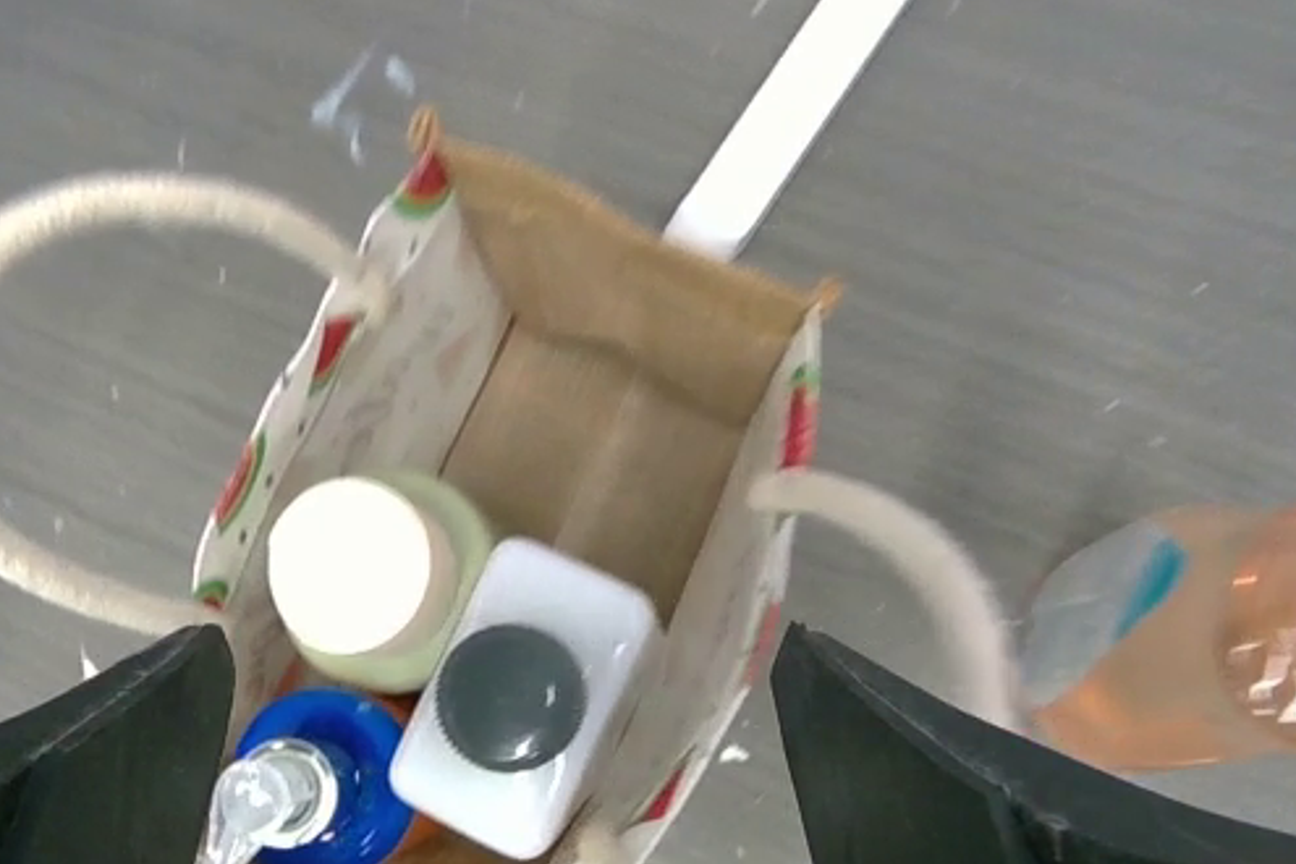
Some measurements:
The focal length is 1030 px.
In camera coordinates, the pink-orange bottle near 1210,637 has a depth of 24 cm.
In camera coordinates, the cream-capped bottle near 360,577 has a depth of 28 cm.
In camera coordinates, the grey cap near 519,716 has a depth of 24 cm.
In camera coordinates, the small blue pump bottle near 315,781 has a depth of 27 cm.
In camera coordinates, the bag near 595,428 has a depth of 43 cm.
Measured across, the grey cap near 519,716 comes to 3 cm.
